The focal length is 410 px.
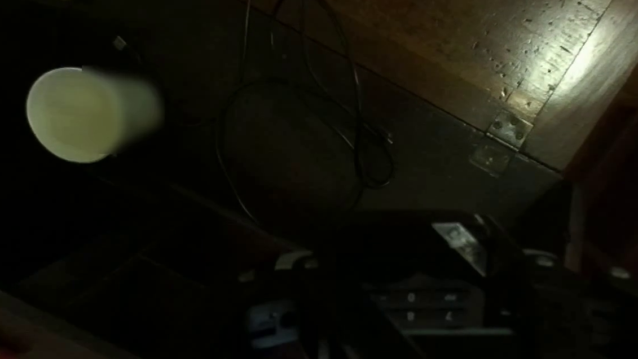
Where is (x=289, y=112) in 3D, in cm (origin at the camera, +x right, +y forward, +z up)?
(-3.4, 47.3, 7.7)

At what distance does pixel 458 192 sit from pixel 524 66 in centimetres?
15.0

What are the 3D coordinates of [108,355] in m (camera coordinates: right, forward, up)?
(-0.133, 0.264, -0.112)

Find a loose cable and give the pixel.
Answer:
(358, 112)

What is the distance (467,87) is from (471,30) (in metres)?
0.058

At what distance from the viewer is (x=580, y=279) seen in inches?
4.73

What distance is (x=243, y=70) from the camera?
18.42 inches

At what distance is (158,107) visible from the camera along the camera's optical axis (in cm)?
47.8

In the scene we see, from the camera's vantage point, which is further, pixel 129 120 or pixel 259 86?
pixel 259 86

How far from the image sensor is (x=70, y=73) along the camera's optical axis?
14.69 inches

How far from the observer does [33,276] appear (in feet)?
0.993

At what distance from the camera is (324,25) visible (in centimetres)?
44.6

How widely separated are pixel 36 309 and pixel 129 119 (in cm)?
19.0

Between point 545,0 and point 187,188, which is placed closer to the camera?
point 545,0

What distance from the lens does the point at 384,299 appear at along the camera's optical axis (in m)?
0.135

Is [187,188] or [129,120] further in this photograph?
[187,188]

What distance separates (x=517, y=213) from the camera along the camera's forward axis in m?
0.472

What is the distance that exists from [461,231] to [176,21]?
1.397ft
